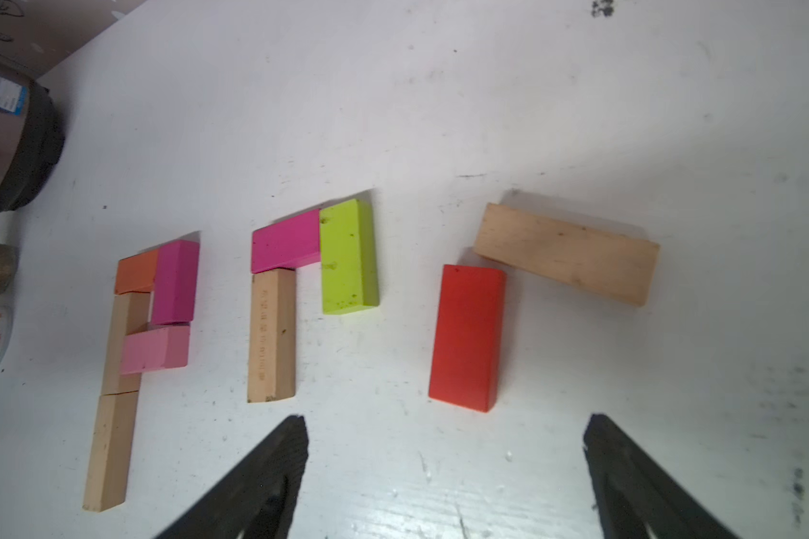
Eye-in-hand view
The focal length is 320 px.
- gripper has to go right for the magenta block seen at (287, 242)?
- Nope
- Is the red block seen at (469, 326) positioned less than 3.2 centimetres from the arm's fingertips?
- Nope
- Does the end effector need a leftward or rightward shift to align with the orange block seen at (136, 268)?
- Hmm, left.
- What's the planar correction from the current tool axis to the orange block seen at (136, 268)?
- The in-plane displacement from the gripper axis to the orange block seen at (136, 268) amounts to 26.3 centimetres left and 4.8 centimetres down.
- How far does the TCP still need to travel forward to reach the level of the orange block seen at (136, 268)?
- The orange block seen at (136, 268) is 17.2 centimetres ahead.
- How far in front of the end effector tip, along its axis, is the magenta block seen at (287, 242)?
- The magenta block seen at (287, 242) is 12.5 centimetres ahead.
